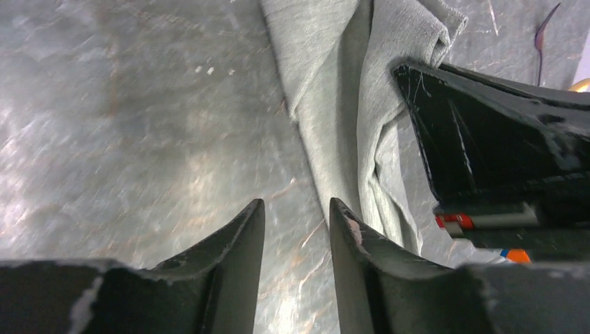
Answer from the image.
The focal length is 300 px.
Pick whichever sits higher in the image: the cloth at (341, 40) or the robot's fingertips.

the cloth at (341, 40)

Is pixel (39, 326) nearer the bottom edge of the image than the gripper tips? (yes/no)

yes

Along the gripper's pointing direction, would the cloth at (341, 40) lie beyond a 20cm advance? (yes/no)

no

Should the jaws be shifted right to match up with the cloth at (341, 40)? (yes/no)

yes

